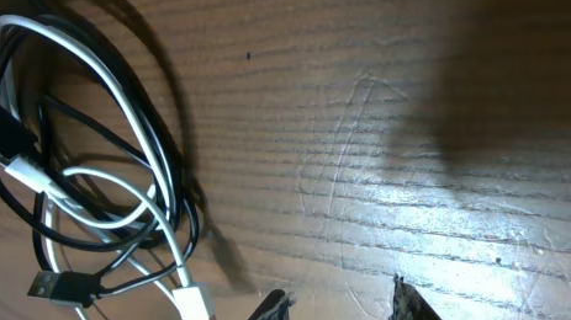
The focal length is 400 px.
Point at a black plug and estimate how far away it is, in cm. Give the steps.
Location: (69, 288)
Endpoints: (32, 285), (98, 291)
Apparent span = √((98 − 32)² + (291 − 285)²) = 66 px
Real span ≈ 2.8 cm
Depth = focal length × real span ÷ apparent span = 400 × 2.8 ÷ 66 = 17.0 cm
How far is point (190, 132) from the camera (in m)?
0.149
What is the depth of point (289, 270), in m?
0.156
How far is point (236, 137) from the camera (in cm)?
14.1
